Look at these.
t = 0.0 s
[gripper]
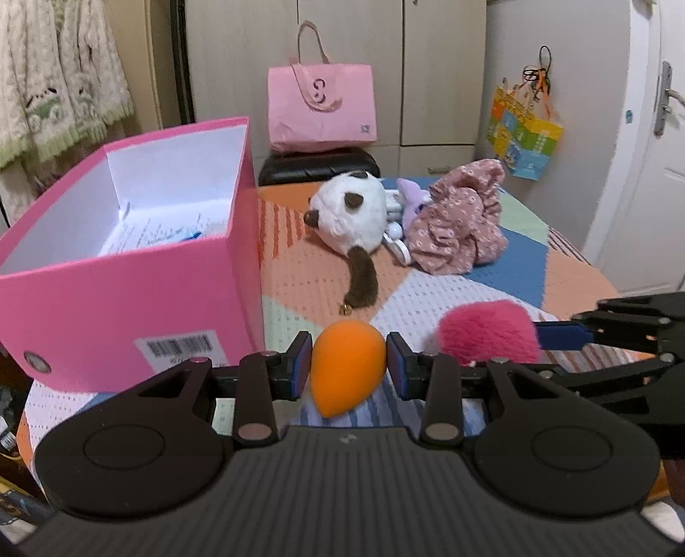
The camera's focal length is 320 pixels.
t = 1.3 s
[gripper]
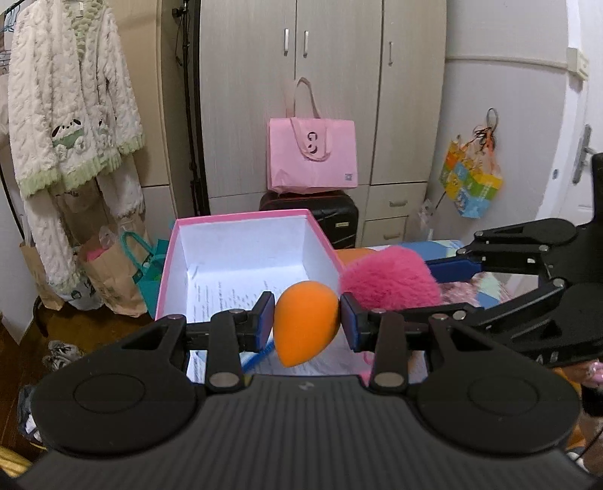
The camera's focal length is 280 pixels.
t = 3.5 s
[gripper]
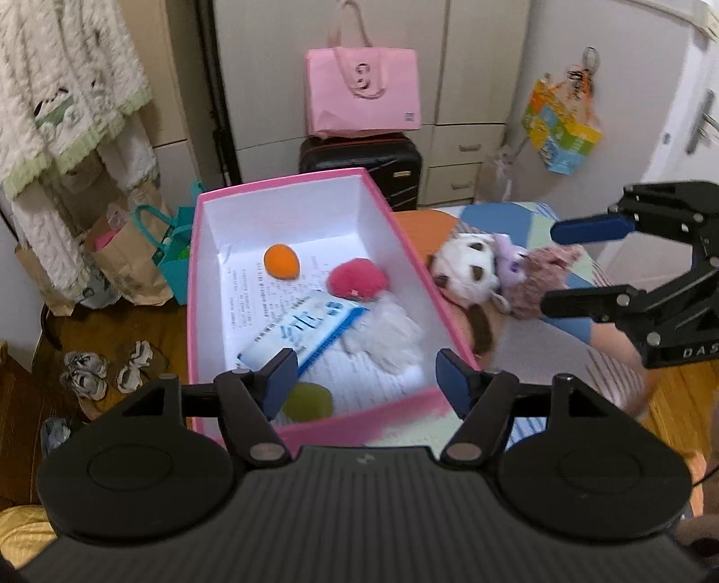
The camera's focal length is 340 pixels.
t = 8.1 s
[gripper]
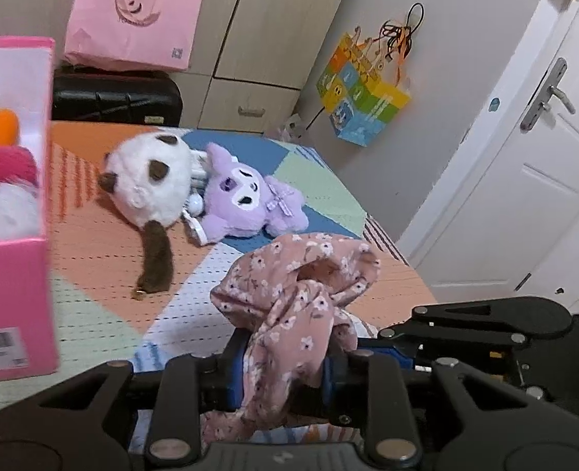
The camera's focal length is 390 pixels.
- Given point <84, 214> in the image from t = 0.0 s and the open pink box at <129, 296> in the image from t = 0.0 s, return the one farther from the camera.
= point <84, 214> in the image from t = 0.0 s
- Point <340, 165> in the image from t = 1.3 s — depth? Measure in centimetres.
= 97.9
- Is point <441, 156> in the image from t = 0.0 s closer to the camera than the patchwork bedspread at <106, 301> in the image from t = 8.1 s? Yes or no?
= No
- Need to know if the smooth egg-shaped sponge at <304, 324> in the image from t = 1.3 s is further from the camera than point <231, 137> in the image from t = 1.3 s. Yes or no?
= No
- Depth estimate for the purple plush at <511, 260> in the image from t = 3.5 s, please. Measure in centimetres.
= 40.3
